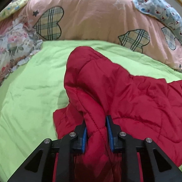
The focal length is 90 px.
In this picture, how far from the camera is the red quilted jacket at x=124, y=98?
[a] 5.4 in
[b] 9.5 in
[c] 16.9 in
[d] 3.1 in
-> [a] 5.4 in
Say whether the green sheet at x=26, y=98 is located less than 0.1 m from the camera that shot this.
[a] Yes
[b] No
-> [b] No
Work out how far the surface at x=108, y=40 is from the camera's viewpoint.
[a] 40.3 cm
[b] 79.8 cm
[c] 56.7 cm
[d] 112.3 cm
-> [a] 40.3 cm
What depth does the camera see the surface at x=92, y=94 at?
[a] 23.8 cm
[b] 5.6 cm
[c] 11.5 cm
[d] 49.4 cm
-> [c] 11.5 cm
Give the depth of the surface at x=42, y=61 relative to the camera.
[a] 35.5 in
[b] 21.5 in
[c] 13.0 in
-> [c] 13.0 in
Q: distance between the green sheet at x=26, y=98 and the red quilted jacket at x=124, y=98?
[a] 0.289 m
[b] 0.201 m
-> [a] 0.289 m
